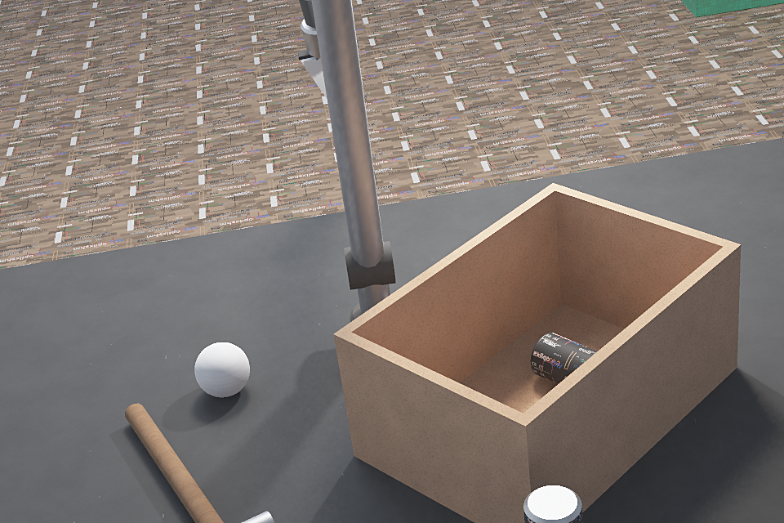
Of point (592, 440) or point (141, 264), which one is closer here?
point (592, 440)

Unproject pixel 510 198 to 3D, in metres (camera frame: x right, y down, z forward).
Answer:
(0.173, -0.091, 1.942)

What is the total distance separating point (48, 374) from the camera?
170.1 centimetres

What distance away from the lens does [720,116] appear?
3.819 metres

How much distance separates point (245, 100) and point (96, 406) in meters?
2.748

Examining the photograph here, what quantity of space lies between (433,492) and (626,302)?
368 millimetres

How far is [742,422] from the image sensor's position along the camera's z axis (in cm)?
147.0

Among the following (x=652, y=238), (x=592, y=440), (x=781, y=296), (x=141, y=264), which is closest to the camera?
(x=592, y=440)

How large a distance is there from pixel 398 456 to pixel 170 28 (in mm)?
3719

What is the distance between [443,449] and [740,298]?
0.512m

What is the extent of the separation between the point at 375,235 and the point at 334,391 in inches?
7.70

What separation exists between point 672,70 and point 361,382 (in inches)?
115.37

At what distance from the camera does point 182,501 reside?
1444 mm

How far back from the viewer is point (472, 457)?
1332 mm

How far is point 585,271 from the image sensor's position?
5.373 feet

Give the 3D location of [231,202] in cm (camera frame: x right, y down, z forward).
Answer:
(-45.0, -16.6, 372.3)

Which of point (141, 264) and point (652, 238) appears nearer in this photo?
point (652, 238)

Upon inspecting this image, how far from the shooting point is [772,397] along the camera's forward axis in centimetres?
150.1

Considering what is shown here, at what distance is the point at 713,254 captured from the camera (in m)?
1.479

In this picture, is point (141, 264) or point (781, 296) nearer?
point (781, 296)

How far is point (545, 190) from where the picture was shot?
5.285 ft

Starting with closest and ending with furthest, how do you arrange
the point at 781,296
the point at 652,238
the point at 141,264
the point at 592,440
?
the point at 592,440 → the point at 652,238 → the point at 781,296 → the point at 141,264

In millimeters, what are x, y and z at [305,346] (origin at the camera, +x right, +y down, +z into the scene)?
(-110, 109, 1688)
